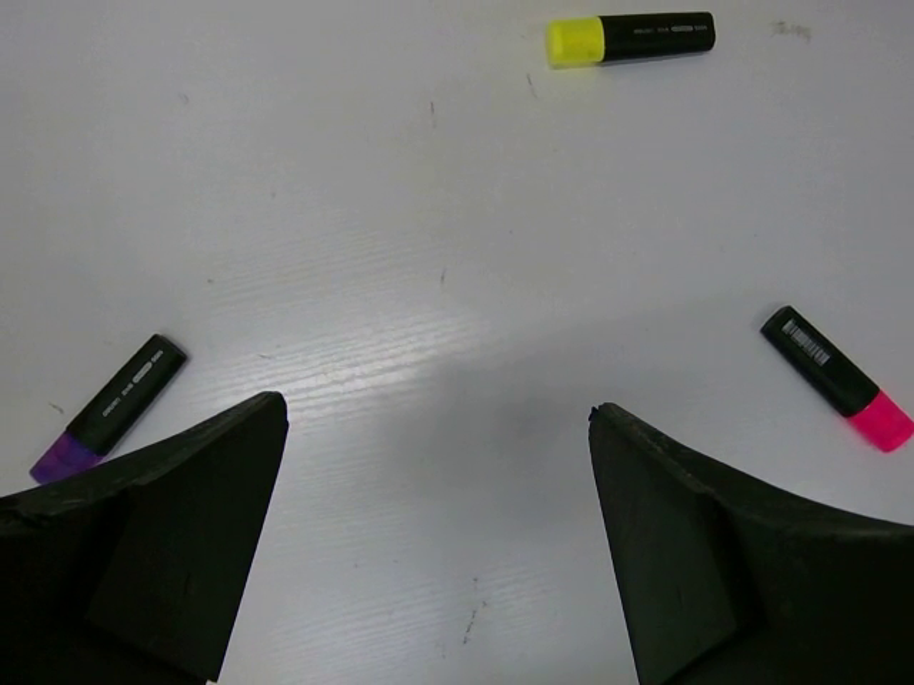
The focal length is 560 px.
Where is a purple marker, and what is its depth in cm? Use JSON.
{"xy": [107, 407], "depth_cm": 31.8}
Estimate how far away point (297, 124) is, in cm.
34.5
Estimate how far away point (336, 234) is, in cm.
34.1
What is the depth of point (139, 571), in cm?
8.3
